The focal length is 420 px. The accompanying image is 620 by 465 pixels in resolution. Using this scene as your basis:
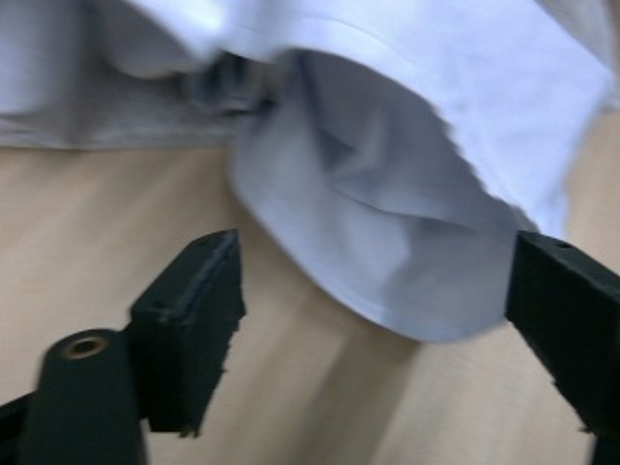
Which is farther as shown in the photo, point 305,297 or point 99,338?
point 305,297

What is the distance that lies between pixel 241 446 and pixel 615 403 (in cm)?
9.6

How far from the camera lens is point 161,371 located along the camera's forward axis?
0.227ft

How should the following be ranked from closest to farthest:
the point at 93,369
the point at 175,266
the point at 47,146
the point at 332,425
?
the point at 93,369 → the point at 175,266 → the point at 332,425 → the point at 47,146

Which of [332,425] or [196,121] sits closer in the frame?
[332,425]

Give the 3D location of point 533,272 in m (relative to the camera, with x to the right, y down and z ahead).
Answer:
(0.046, 0.008, 0.082)

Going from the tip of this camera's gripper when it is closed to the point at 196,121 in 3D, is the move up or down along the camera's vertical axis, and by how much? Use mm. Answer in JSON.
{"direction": "up", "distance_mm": 52}

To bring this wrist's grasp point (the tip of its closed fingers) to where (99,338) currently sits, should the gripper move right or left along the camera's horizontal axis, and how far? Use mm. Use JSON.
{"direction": "left", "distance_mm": 52}

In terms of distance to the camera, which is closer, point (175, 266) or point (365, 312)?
point (175, 266)

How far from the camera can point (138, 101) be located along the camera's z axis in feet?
0.56

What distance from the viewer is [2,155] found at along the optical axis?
0.515 ft

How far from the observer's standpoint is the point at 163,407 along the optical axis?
0.229 ft

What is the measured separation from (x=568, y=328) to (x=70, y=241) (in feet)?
0.48

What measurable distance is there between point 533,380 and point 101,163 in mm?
170

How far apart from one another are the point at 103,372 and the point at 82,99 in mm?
140

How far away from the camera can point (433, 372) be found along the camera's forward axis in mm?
134

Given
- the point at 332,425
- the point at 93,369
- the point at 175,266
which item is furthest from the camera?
the point at 332,425

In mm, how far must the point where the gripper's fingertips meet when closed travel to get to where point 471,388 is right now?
59

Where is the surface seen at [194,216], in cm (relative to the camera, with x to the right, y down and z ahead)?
(-4.1, -0.6, 15.3)

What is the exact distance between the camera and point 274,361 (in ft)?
0.43

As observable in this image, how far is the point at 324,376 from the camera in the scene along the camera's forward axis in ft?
0.43

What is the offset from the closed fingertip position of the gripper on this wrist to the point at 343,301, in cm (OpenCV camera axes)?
(-0.6, 1.5, 2.6)

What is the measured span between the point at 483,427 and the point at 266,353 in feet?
0.24

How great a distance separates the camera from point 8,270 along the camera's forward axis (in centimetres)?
13.8

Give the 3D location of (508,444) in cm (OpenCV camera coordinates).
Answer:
(6.2, 6.6, 12.6)

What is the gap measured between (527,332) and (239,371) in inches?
3.31

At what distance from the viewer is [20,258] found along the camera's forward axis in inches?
5.52
